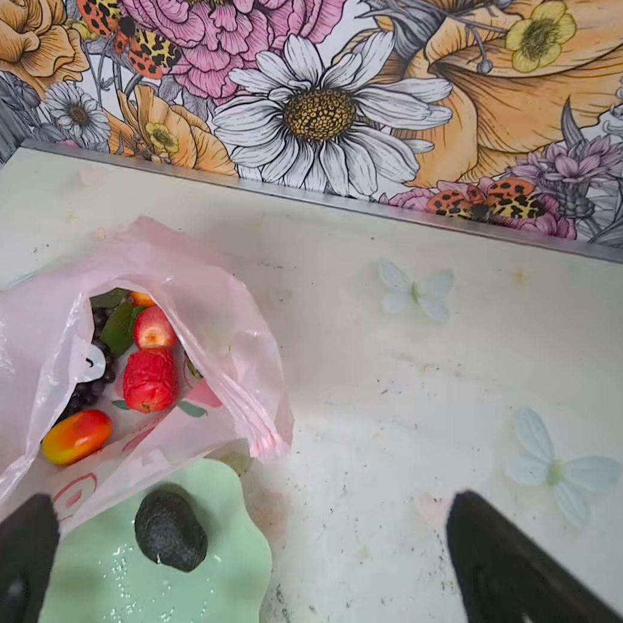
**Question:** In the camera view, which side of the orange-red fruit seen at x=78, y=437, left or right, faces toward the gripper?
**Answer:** right

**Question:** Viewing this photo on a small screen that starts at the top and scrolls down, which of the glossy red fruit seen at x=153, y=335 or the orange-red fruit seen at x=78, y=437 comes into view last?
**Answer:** the orange-red fruit

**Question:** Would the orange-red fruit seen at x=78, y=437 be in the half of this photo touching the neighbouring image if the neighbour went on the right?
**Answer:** no

